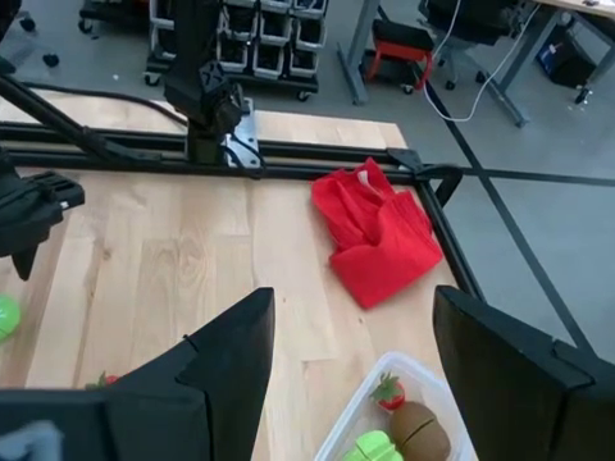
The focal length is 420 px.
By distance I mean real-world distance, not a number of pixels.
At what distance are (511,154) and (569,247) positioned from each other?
725 millimetres

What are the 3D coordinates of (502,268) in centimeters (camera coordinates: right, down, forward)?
(85.7, 16.6, 180.1)

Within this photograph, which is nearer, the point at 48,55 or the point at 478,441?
the point at 478,441

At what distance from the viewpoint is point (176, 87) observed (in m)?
0.53

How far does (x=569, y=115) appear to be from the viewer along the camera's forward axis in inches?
117.94

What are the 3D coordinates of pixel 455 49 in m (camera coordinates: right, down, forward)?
(1.059, -1.296, 2.945)

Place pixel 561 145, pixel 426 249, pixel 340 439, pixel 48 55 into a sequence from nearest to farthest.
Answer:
pixel 340 439, pixel 426 249, pixel 48 55, pixel 561 145

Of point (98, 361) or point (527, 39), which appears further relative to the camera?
point (527, 39)

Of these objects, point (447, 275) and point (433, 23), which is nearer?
point (447, 275)

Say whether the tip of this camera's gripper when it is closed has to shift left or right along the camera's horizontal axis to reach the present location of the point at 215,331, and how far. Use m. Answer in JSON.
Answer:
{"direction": "left", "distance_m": 0.029}

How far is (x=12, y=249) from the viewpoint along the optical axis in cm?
32.9

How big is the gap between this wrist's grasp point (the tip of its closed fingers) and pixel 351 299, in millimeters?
456

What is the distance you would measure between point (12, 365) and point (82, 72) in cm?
207.7

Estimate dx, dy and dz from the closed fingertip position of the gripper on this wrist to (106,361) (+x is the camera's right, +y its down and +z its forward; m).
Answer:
(-0.224, 0.120, 0.328)

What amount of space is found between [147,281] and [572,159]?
9.276 ft

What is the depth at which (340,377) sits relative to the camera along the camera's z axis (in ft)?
1.58

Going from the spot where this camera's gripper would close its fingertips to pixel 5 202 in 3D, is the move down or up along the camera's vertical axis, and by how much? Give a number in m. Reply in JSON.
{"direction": "up", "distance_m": 0.040}

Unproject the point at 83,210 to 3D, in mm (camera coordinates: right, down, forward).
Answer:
(-299, -26, 557)

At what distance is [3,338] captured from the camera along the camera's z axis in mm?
419

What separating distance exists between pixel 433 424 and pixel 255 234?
0.33 metres

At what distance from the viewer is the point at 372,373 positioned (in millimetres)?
452

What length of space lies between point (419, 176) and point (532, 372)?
68.7 cm

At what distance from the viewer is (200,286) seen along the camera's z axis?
20.45 inches

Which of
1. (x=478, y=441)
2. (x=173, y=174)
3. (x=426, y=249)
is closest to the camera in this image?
(x=478, y=441)

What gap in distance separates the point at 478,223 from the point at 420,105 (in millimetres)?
1013

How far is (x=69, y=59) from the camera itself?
2.13m

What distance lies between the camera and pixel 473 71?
3.17m
